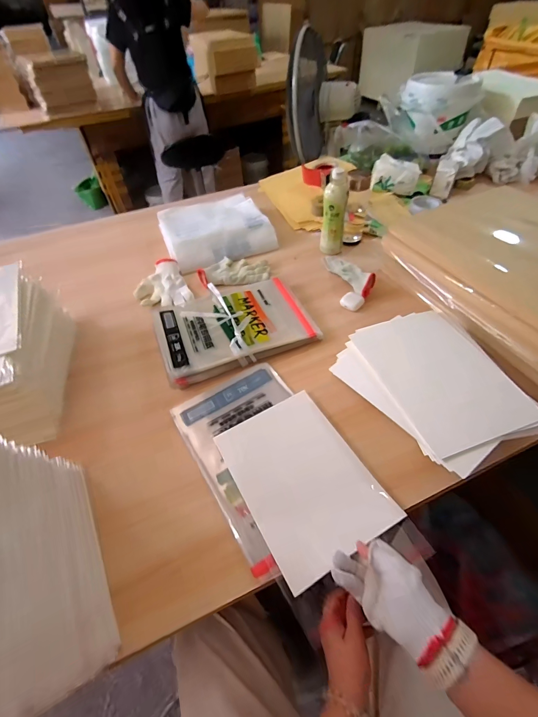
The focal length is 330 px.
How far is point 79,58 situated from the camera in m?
1.783

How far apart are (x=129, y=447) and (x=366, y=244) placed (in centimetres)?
81.9

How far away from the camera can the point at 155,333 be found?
0.726 meters

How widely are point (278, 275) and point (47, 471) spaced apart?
2.202ft

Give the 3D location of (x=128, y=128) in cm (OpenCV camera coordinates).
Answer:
(-93.7, -153.1, 217.9)

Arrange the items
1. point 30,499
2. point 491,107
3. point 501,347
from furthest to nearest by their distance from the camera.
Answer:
point 491,107
point 501,347
point 30,499

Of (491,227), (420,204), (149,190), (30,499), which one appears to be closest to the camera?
(30,499)

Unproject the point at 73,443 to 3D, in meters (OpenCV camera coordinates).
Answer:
(-0.338, 0.147, 0.566)

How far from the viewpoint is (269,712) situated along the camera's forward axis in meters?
0.431

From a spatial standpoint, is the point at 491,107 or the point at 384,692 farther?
the point at 491,107

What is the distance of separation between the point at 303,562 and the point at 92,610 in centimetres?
26.6

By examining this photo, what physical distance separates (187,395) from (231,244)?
18.83 inches

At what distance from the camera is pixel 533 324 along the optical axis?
55.0cm

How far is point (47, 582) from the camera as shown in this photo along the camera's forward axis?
14.13 inches

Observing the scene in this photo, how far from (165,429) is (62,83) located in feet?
7.382

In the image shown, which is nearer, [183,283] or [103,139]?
[183,283]

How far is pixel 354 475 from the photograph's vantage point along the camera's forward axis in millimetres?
524

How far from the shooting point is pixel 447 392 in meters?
0.534

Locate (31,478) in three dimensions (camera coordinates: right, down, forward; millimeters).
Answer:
(-302, 153, 417)

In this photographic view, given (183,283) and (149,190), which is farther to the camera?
(149,190)

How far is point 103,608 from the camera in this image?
40.7cm

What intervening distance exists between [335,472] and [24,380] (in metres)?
0.530

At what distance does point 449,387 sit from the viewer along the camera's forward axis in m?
0.535
